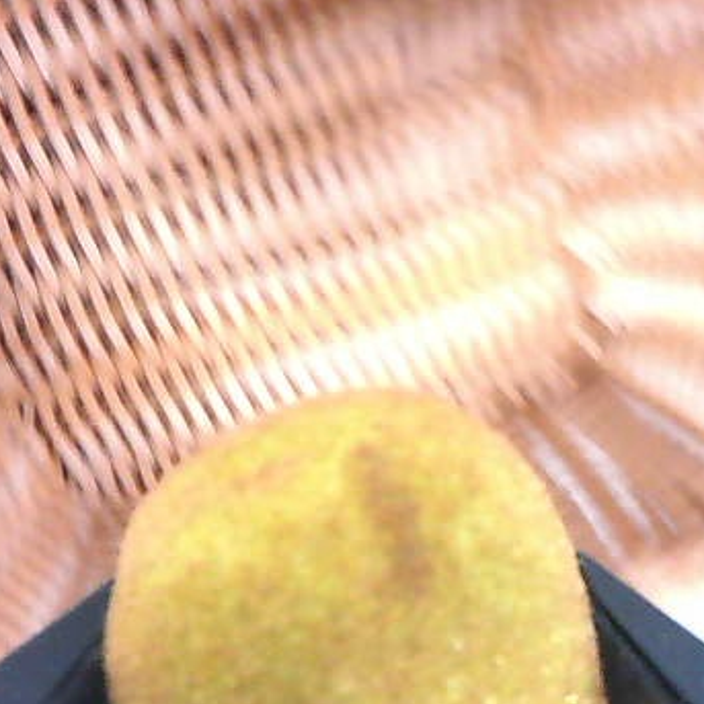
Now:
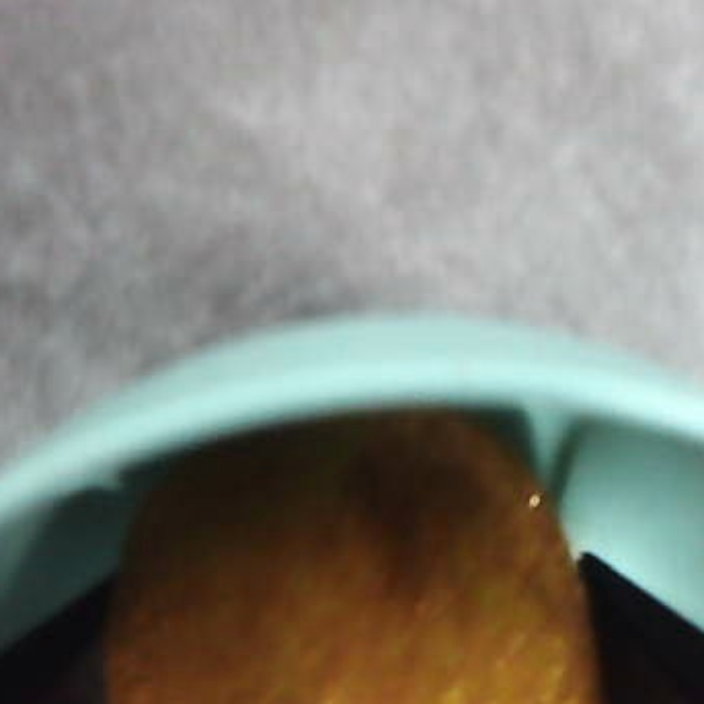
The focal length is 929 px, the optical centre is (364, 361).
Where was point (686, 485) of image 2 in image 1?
out of view
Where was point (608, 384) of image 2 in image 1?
out of view
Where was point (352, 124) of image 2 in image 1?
out of view
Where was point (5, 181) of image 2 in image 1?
out of view
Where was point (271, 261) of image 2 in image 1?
out of view
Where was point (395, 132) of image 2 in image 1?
out of view
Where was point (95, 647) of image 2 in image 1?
on the gripper
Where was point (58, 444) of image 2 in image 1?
out of view
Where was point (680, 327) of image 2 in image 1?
out of view
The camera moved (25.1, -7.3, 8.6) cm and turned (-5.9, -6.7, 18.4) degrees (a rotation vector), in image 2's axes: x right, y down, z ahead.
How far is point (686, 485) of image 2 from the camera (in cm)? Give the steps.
Match in image 1: out of view, so can't triangulate
Depth by eye ≈ 13.3 cm
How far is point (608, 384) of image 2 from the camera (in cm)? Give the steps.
Match in image 1: out of view, so can't triangulate
Depth by eye ≈ 12.2 cm
